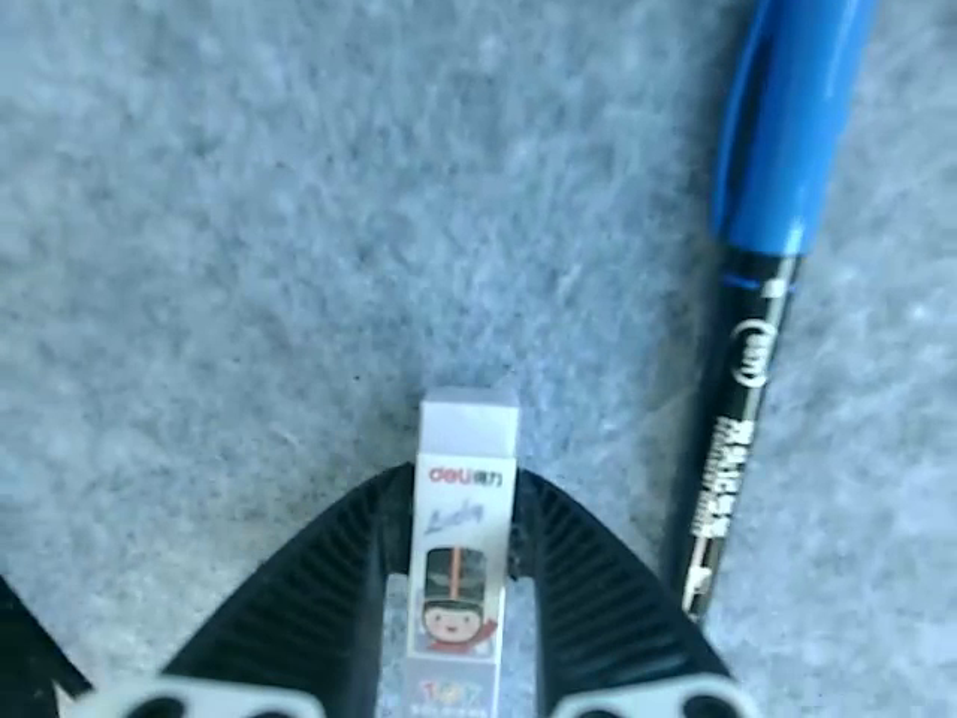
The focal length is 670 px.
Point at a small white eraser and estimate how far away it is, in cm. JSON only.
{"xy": [465, 516], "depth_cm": 10.9}
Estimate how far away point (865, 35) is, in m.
0.089
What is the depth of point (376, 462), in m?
0.128
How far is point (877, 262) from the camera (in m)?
0.111
